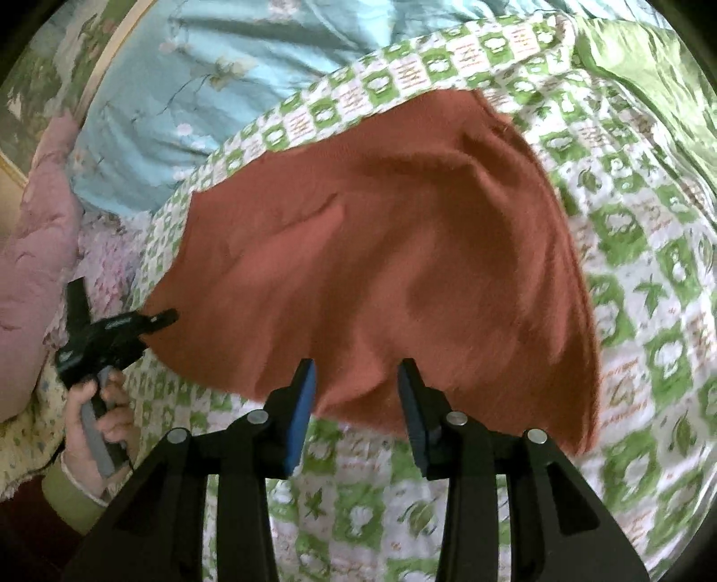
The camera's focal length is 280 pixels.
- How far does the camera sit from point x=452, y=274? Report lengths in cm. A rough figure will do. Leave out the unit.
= 17
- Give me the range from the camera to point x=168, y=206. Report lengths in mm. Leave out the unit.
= 472
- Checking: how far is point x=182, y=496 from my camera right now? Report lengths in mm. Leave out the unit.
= 45
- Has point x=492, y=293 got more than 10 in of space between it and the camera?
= no
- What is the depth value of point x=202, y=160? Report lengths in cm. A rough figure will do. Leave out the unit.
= 41
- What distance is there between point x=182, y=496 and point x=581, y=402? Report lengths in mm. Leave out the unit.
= 164
